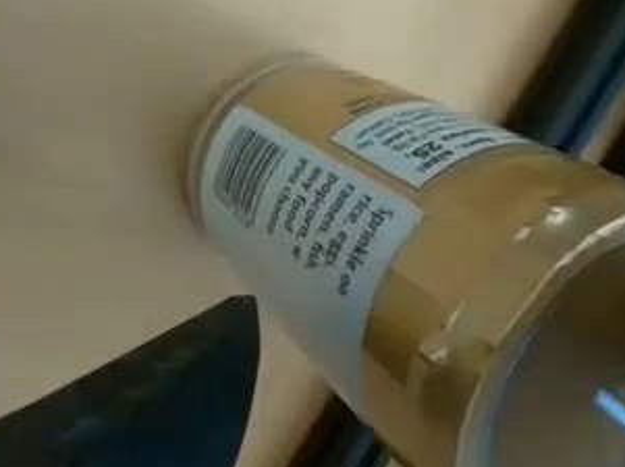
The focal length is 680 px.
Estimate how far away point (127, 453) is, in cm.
6.8
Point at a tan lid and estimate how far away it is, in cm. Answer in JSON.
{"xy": [428, 293], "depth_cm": 9.6}
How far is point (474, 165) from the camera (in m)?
0.107
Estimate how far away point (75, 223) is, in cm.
15.2
